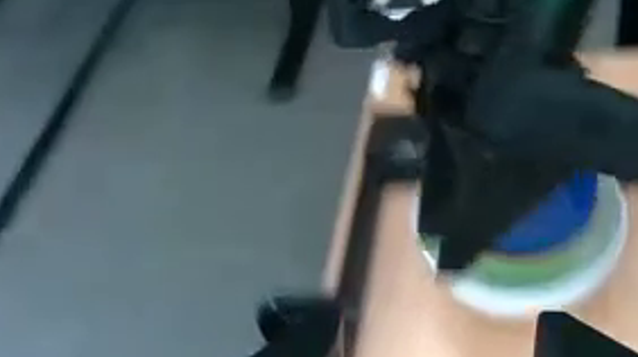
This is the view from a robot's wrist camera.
point [130, 96] ↔ point [12, 59] distance (feet): 1.8
point [44, 245] depth (from camera) (feet): 6.3
estimated 3D distance, point [35, 96] to point [73, 281] (feet): 2.7
